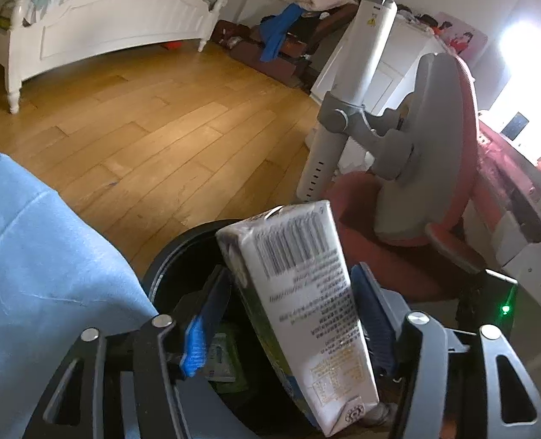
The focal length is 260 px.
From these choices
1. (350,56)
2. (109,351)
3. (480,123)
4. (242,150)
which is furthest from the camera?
(242,150)

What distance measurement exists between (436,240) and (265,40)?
7.790ft

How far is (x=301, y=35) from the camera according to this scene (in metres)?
1.91

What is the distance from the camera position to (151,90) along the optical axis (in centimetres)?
129.4

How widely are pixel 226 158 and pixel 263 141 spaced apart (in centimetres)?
33.3

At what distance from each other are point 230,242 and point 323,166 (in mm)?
557

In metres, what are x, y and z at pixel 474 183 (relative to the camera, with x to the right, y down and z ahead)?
(0.331, -0.055, 0.327)

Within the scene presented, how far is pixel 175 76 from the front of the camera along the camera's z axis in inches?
60.10

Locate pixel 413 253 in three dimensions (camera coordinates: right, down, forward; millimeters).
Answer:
(309, 79, 502)

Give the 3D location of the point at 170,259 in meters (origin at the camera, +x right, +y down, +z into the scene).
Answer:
(-0.111, 0.045, 0.271)

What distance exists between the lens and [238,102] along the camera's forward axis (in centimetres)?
161.6

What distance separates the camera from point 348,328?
0.10 metres

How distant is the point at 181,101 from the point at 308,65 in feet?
5.92

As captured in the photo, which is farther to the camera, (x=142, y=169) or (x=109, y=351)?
(x=142, y=169)

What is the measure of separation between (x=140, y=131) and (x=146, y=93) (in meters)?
0.41

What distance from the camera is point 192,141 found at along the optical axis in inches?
45.31

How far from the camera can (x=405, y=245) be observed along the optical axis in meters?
0.45

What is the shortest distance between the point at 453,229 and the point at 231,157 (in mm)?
1008

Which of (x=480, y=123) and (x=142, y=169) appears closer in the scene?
(x=480, y=123)

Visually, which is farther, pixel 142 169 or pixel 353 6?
pixel 353 6

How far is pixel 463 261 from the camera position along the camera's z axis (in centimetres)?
34.3

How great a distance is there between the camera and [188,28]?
1.71 meters

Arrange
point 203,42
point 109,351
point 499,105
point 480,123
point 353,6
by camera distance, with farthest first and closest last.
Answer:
1. point 203,42
2. point 353,6
3. point 499,105
4. point 480,123
5. point 109,351
